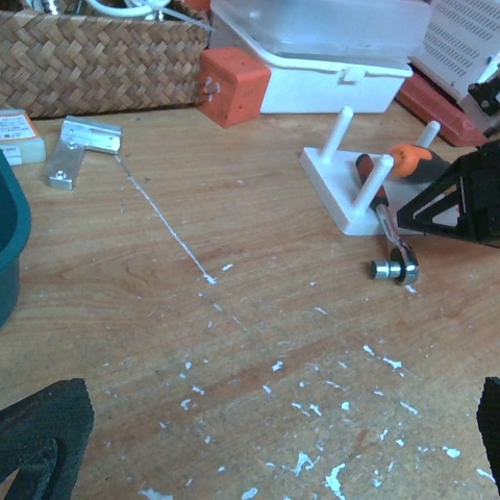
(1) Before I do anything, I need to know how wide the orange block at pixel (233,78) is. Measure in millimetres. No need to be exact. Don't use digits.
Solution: seventy-three millimetres
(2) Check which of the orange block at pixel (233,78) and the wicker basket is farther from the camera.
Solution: the orange block
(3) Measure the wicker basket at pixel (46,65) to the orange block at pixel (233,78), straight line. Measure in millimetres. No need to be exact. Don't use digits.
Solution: one hundred sixty-six millimetres
